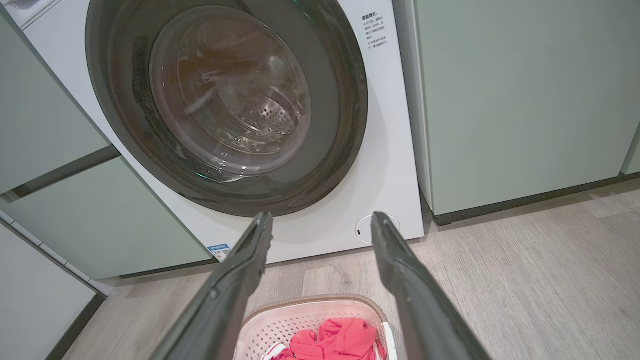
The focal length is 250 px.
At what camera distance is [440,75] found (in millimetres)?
429

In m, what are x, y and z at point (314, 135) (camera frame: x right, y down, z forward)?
(-0.011, -0.085, 0.475)

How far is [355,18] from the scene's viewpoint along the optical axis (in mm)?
376

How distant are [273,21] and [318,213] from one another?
15.98 inches

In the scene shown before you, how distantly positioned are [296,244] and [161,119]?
0.440m

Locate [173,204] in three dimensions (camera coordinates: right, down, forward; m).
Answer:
(-0.375, 0.063, 0.622)

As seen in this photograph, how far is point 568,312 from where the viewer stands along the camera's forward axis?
1.422 feet

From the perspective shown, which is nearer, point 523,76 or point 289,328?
point 523,76

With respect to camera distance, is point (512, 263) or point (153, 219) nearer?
point (512, 263)

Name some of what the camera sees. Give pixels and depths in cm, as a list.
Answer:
- basket (300, 320): 49.2 cm

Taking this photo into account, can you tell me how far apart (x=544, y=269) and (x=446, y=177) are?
279mm

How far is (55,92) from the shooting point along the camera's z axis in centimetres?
46.9

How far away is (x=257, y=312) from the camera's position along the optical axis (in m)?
0.481

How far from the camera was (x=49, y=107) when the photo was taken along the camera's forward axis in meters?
0.488

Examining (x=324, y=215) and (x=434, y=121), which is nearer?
(x=434, y=121)

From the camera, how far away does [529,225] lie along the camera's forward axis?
0.602m

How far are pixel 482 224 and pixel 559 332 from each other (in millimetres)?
281

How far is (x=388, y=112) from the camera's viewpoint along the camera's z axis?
456 mm
